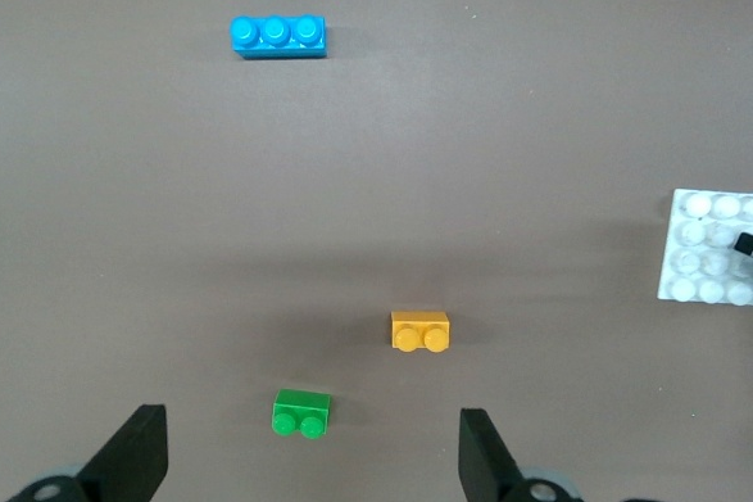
the depth at the yellow block?
About 54.5 cm from the camera.

Along the approach vector, what's the offset from the TCP to the green brick?
That'd be 38.5 cm.

hand lined up w/ the yellow block to within 5 cm? True or false?
false

For alignment with the green brick, what lateral step should the arm take?
Something like 4.2 cm left.

